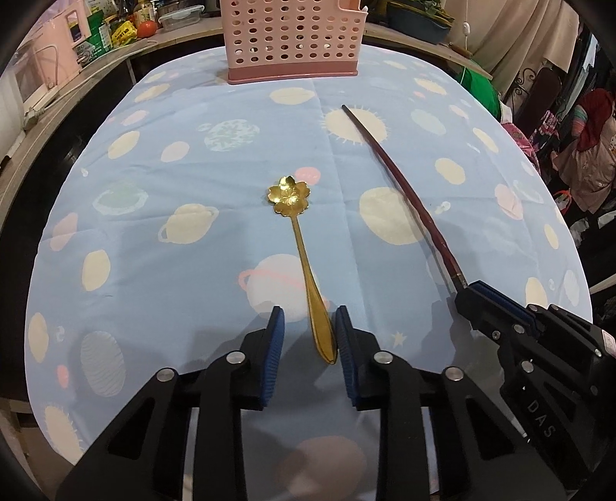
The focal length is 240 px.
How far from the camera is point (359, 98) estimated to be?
23.4cm

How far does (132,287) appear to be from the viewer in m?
0.126

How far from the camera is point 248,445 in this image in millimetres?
93

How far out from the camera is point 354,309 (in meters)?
0.131

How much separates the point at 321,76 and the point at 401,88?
0.117 m

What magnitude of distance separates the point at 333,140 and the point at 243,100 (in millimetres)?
122

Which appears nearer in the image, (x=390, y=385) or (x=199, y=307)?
(x=390, y=385)

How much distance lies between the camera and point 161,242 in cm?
14.2

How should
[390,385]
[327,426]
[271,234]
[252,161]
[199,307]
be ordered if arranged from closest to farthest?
[390,385]
[327,426]
[199,307]
[271,234]
[252,161]

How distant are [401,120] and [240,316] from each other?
24.6cm

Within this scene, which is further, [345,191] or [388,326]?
[345,191]

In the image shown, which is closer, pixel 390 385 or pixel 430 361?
pixel 390 385

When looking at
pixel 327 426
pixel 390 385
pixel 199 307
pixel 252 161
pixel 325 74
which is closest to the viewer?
pixel 390 385

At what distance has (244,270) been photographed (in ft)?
0.454

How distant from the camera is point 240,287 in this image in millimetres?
133

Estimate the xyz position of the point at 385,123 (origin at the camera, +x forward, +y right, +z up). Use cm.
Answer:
(21.3, 8.1, 13.2)

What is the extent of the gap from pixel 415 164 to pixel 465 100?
11.35 inches

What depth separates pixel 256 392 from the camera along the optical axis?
0.207 feet

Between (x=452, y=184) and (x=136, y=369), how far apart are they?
0.929ft

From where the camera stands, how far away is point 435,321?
0.129 meters

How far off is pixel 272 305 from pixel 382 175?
0.130 meters

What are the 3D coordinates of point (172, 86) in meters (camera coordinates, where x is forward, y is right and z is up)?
(0.253, -0.205, 0.248)

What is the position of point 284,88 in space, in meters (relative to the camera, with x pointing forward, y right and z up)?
(0.237, -0.029, 0.193)
